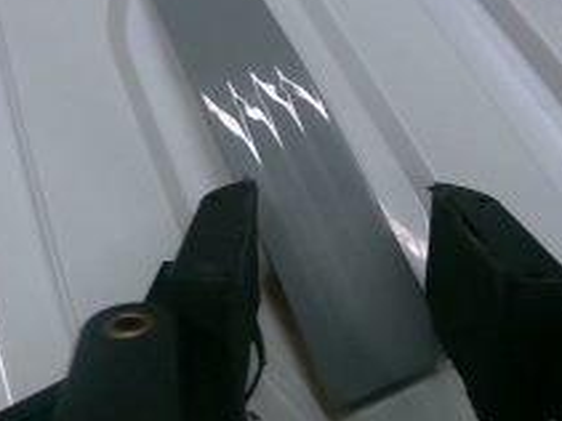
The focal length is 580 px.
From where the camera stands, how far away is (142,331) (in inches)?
2.73

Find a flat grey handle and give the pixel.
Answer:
[291,185]

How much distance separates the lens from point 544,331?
7.5 centimetres

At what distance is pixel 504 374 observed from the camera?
78mm

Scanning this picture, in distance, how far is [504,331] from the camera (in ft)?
0.248

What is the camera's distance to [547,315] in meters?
0.075
